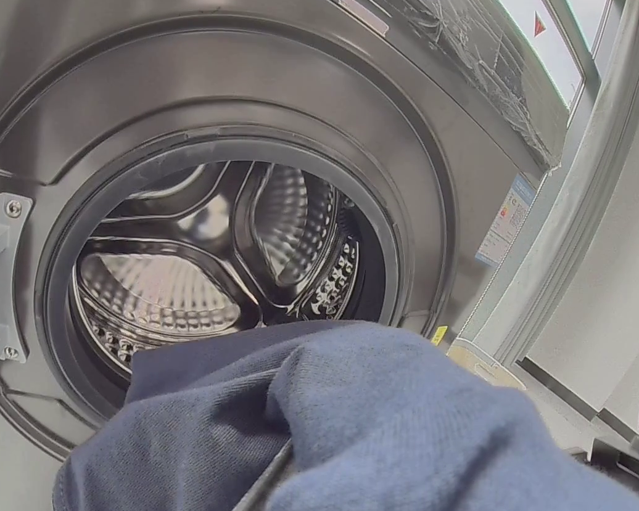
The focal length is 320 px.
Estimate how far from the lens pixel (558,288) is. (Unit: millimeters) Around 1820 mm
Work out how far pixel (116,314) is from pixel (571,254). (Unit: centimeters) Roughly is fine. Around 233 cm
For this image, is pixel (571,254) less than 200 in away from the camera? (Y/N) Y
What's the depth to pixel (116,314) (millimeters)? Around 492 mm
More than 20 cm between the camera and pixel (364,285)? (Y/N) Y
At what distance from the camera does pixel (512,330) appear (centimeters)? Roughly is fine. Around 168 cm
